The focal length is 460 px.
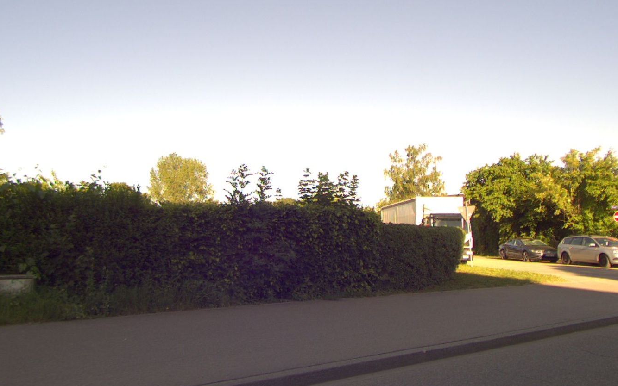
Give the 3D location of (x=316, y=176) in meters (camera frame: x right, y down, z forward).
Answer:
(0.16, -0.39, 11.32)

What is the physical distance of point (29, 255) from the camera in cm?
763

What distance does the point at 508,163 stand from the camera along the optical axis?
117ft

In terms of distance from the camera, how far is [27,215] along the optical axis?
7.70m

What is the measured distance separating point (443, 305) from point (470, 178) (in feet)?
94.6

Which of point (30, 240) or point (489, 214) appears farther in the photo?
point (489, 214)

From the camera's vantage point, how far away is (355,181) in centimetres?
1105

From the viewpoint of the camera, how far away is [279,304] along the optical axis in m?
8.81

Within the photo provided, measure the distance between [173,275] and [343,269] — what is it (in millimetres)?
3927

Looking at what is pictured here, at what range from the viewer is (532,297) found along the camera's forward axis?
10.8 meters

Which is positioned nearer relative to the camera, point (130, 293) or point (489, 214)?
point (130, 293)

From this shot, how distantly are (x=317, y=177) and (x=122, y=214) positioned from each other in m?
5.10

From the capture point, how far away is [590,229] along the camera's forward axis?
27261 mm

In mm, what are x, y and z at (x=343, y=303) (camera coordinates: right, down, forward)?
(679, 2143, 9155)

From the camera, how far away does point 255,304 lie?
28.9 feet

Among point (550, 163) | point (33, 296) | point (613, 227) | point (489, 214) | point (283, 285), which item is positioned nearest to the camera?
point (33, 296)

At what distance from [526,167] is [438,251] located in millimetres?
23600

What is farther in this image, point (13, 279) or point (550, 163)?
point (550, 163)

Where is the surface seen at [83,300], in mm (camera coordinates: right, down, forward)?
(-3901, 1778, 7497)

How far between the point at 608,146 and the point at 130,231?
29052 millimetres

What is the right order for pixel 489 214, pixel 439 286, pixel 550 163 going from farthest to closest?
pixel 489 214 > pixel 550 163 > pixel 439 286

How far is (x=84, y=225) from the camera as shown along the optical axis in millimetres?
7989

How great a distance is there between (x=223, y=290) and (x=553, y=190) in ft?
83.6
